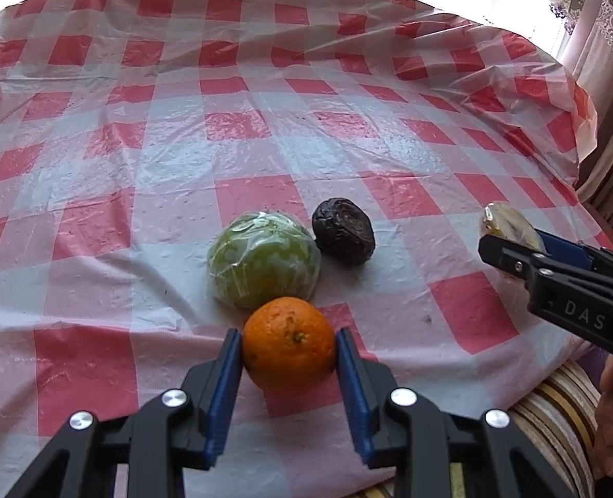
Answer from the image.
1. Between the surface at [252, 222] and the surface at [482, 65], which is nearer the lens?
The surface at [252, 222].
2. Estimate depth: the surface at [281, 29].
Around 42.6 centimetres.
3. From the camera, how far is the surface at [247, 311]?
Around 15.6 centimetres.
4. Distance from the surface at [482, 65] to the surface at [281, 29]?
It's about 35.3 centimetres.
